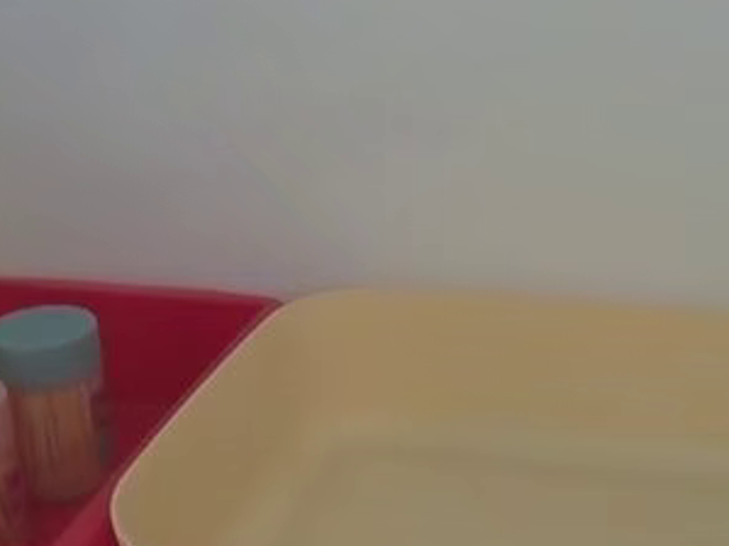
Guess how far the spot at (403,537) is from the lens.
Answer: 43.0 cm
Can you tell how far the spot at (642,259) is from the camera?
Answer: 47.6 cm
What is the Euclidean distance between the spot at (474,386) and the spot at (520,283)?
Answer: 5.9 cm
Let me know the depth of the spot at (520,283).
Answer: 50.1 cm
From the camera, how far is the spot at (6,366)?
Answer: 41.8 cm
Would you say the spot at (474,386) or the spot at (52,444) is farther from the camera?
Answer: the spot at (474,386)
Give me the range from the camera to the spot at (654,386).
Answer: 47.6 cm
